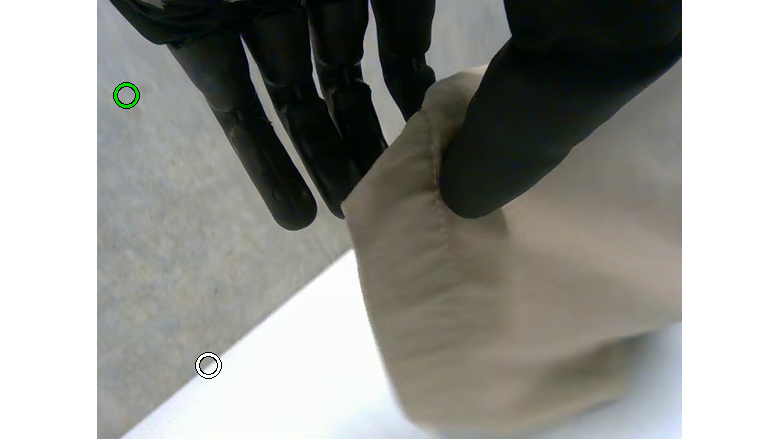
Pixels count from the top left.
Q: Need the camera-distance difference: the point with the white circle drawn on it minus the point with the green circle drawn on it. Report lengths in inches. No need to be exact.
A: Approximately 4 inches
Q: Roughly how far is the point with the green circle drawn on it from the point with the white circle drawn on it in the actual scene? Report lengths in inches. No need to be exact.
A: Approximately 18 inches
